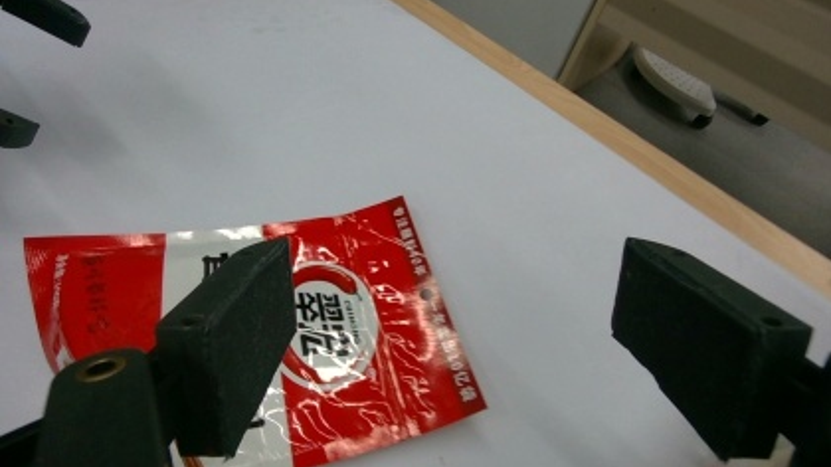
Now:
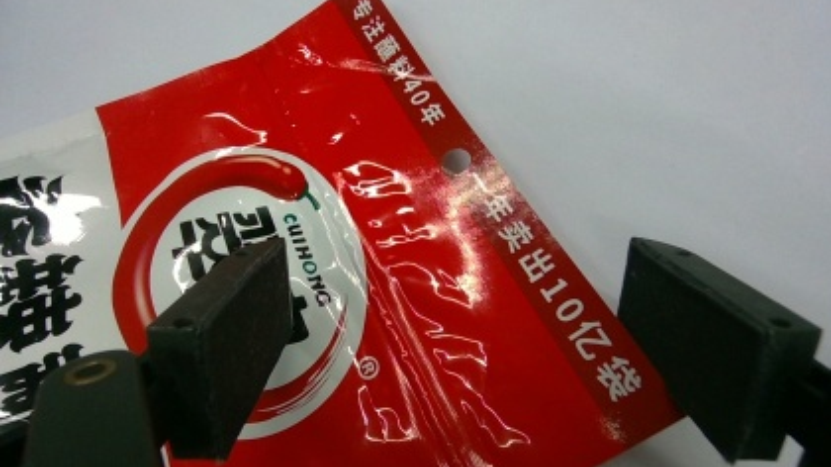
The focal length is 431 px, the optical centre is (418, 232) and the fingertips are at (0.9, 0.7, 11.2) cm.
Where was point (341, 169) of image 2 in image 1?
[374, 285]
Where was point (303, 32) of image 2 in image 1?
[368, 214]
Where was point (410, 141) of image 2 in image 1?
[407, 280]
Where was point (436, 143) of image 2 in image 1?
[418, 284]
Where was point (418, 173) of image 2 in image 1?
[408, 295]
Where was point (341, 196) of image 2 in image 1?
[372, 298]
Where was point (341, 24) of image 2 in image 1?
[387, 216]
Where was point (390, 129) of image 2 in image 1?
[399, 272]
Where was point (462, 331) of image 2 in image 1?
[413, 366]
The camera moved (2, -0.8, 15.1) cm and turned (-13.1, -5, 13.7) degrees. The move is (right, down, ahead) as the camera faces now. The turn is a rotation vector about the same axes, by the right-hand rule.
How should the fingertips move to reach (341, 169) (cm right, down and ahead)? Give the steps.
Match in image 1: (374, 285)
Lens distortion: small
With the camera's turn undone = (374, 285) rotated by (13.1, 5, -13.7) degrees = (414, 191)
Disparity in x = 414 - 341 = 73 px
Pixels from centre = 414 - 418 = -4 px
Depth = (focal length * move right - pixels from centre * move ahead) / disparity = (431 * 2 - (-4) * 15.1) / 73 = (862 - (-60.4)) / 73 = 922.4 / 73 = 12.6 cm
Right of the camera = (x - centre x) * depth / focal length = (341 - 418) * 12.6 / 431 = -2.3 cm
Down from the camera = (y - centre y) * depth / focal length = (169 - 232) * 12.6 / 431 = -1.8 cm
From the fingertips = (right, down, depth) - fingertips = (-2.3, -1.8, 12.6) - (0.9, 0.7, 11.2) = (-3.2, -2.5, 1.4) cm
Between the fingers? no
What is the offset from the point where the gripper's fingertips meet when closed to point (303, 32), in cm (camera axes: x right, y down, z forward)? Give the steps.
Match in image 1: (368, 214)
Lens distortion: small
With the camera's turn undone = (368, 214) rotated by (13.1, 5, -13.7) degrees = (390, 122)
Disparity in y = 122 - 32 = 90 px
Pixels from centre = 122 - 232 = -110 px
Depth = (focal length * move down - pixels from centre * move ahead) / disparity = (431 * (-0.8) - (-110) * 15.1) / 90 = (-344.8 - (-1661)) / 90 = 1316.2 / 90 = 14.6 cm
Right of the camera = (x - centre x) * depth / focal length = (303 - 418) * 14.6 / 431 = -3.9 cm
Down from the camera = (y - centre y) * depth / focal length = (32 - 232) * 14.6 / 431 = -6.8 cm
From the fingertips = (right, down, depth) - fingertips = (-3.9, -6.8, 14.6) - (0.9, 0.7, 11.2) = (-4.8, -7.5, 3.4) cm
Between the fingers? no
